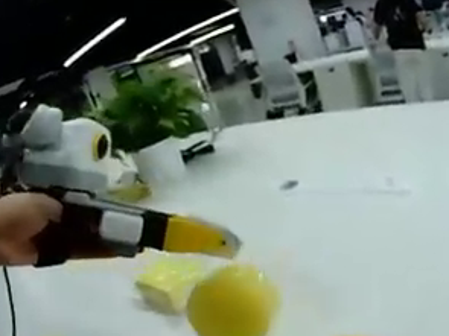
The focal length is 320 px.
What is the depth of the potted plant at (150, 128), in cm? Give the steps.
Physical span ≈ 27.2 cm
Edges: (126, 151), (195, 89)
Span in pixels = √((195 − 126)² + (151 − 89)²) = 93 px
Distance from the camera = focal length × physical span ÷ span in pixels = 320 × 27.2 ÷ 93 = 93.6 cm
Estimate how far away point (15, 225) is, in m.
0.24
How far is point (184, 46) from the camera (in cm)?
501.2
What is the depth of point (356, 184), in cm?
54.3
